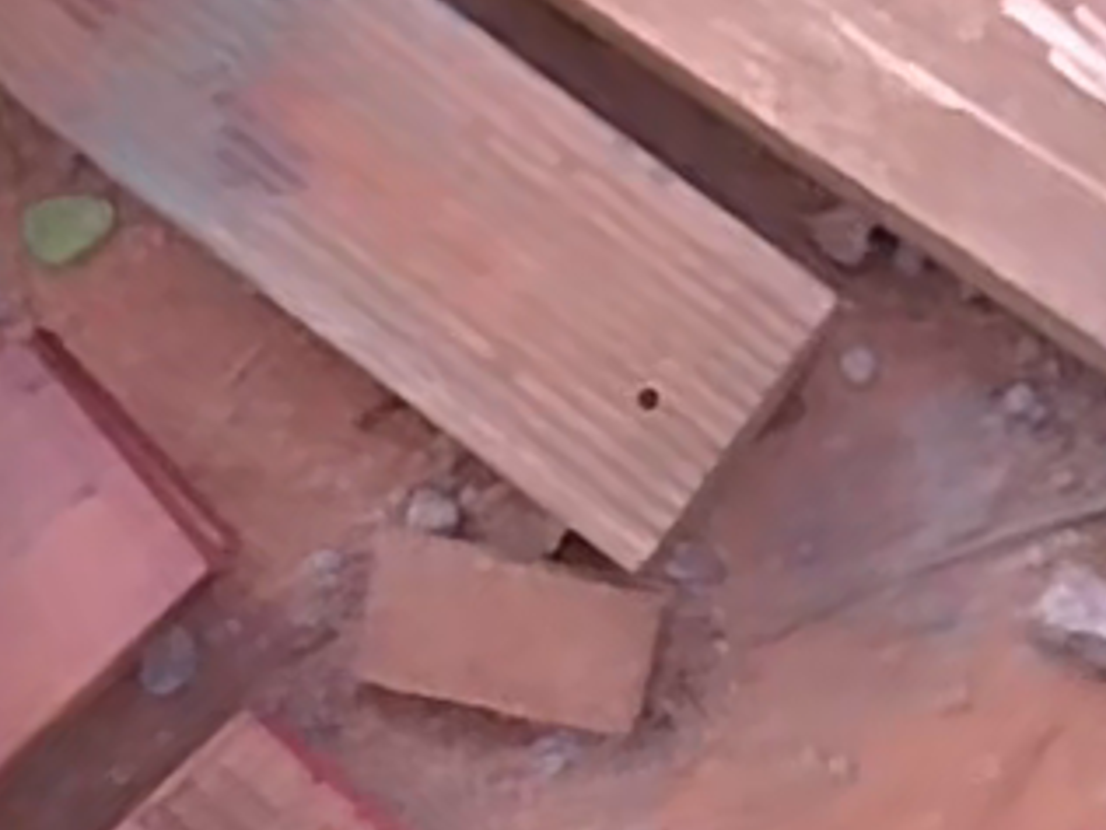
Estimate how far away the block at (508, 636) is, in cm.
49.3
